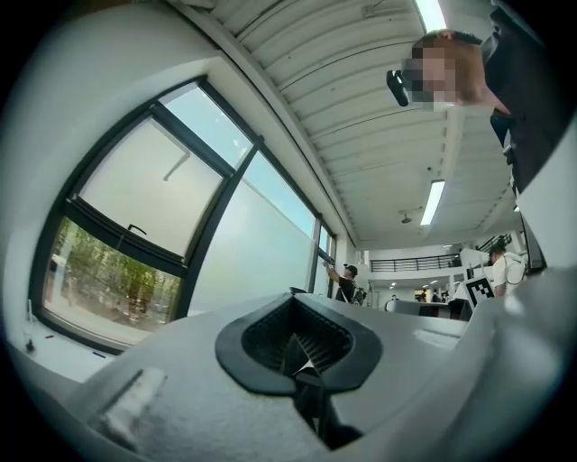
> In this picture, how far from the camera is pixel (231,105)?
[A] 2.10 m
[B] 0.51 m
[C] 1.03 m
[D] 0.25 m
C
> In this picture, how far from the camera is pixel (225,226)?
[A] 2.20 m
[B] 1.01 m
B
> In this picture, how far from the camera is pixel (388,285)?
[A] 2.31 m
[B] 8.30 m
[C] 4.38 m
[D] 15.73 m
C
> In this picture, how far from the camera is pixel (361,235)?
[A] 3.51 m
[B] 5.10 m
A
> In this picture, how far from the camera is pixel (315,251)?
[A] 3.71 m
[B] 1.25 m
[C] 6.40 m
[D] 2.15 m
D
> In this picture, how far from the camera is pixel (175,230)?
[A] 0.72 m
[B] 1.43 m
A
